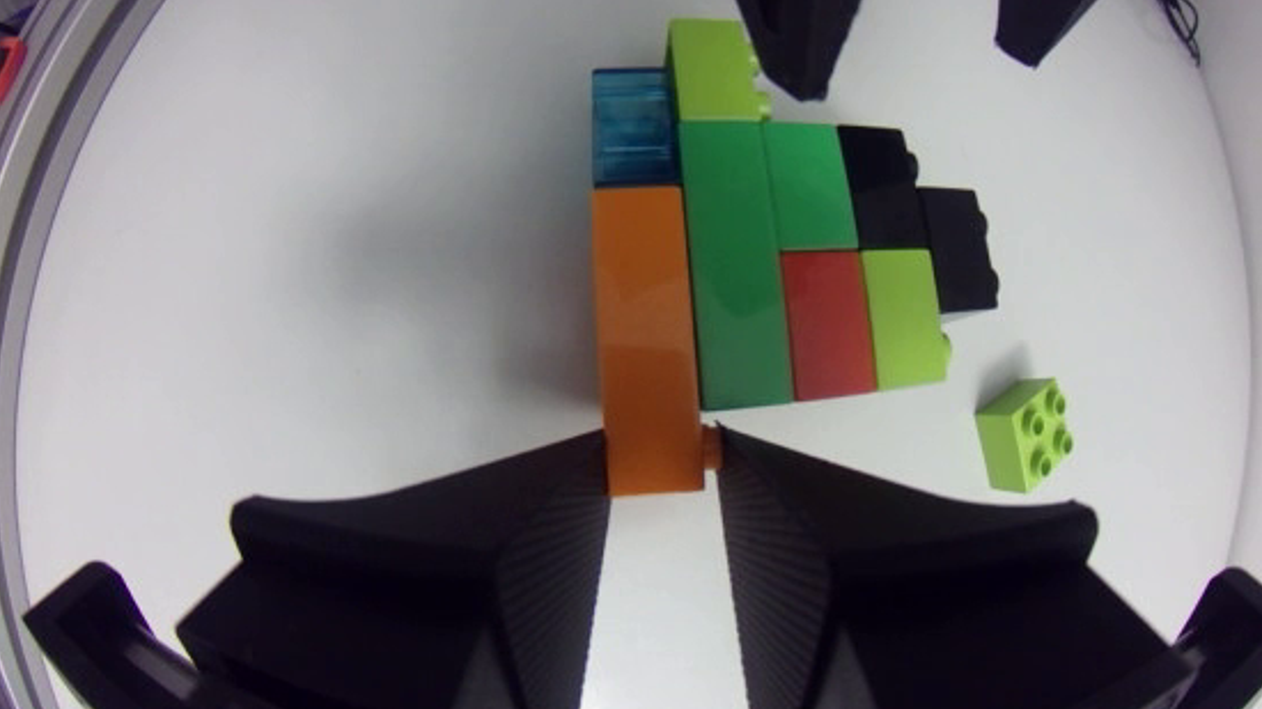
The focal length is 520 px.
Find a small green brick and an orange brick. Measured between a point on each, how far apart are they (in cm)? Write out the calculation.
Small green brick: at (1026, 437), depth ≈ 14.3 cm
Orange brick: at (639, 246), depth ≈ 10.6 cm
Offset in the image plane ≈ 13.8 cm
Depth offset = 14.3 − 10.6 = 3.7 cm
Distance = √(offset in the image plane² + depth offset²) = √(13.8² + 3.7²) = 14.3 cm
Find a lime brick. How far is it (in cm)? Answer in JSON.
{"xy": [710, 53], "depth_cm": 11.7}
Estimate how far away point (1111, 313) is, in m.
0.196
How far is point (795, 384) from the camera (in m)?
0.103
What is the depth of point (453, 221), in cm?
12.9
